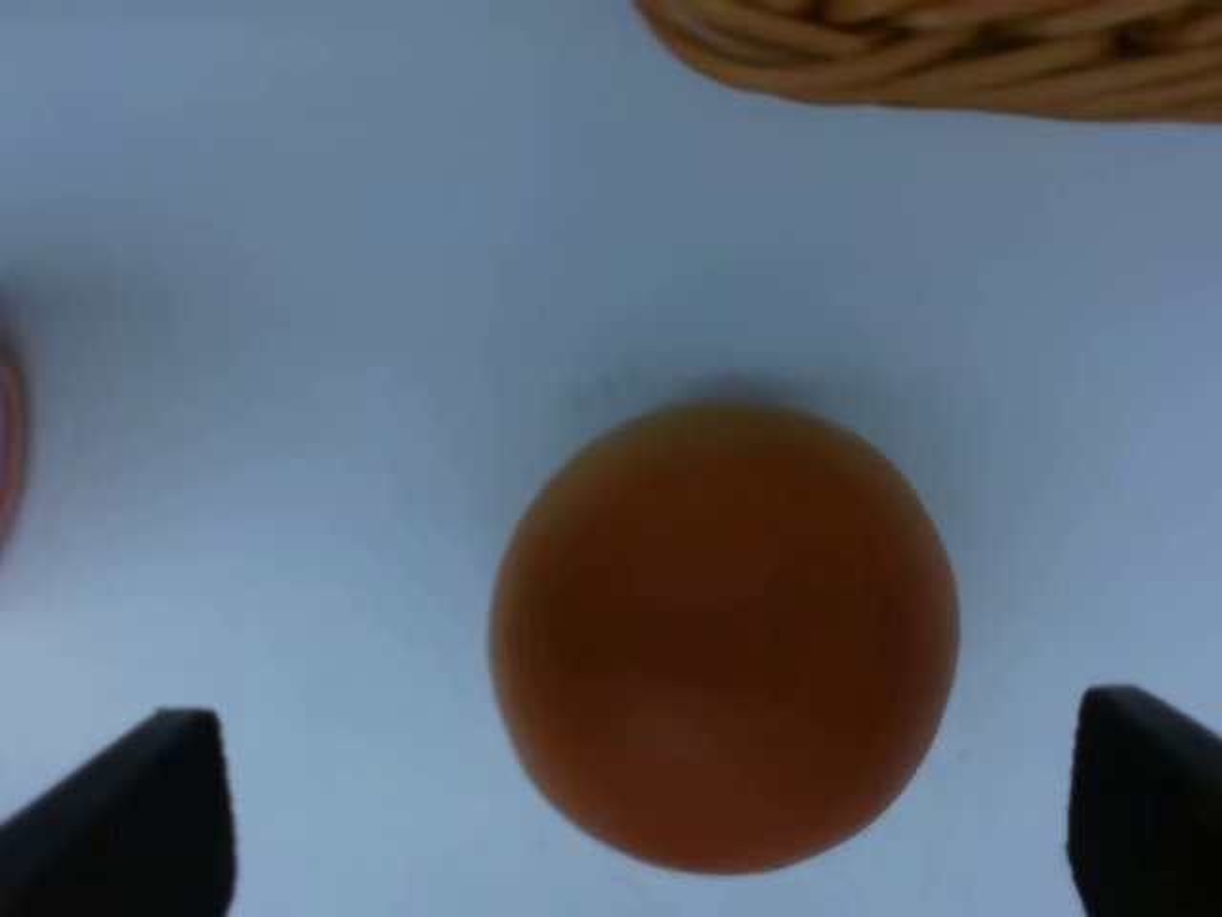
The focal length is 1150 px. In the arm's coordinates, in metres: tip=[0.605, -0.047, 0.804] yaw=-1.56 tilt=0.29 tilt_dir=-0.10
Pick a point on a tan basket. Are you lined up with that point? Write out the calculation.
Tan basket: pixel (1054, 58)
Going straight down, the gripper lands at: (619, 597)
Gap right in the picture ~ 0.058 m
Gap up in the picture ~ 0.081 m
Picture right, in the arm's axes = (cos(yaw), sin(yaw)) = (cos(-1.56), sin(-1.56)) = (0.011, -1.000)
Picture up, in the arm's axes = (-sin(yaw), cos(yaw)) = (1.000, 0.011)
Move = gap right * picture right + gap up * picture up = 0.058 * (0.011, -1.000) + 0.081 * (1.000, 0.011) = (0.082, -0.057) m
Target = tip + move = (0.605, -0.047) + (0.082, -0.057) = (0.687, -0.104) m
Length of the move = sqrt(0.082**2 + (-0.057)**2) = 0.100 m
Lined up (within 0.02 m)? 0.100 >= 0.02, so no
